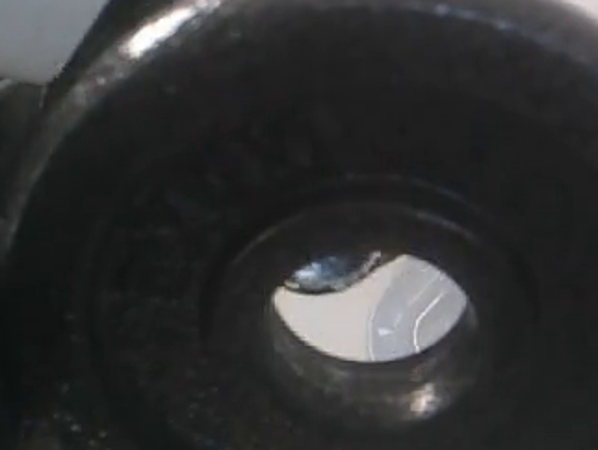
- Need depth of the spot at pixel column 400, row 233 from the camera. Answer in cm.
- 9.9 centimeters.
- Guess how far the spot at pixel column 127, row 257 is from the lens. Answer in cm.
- 10.0 centimeters.
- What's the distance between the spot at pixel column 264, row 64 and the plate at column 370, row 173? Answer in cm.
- 1.6 centimeters.
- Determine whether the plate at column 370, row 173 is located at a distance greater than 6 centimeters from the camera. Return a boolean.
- True
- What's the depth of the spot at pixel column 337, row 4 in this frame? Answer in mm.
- 90 millimeters.
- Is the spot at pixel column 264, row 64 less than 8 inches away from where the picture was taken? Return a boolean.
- True
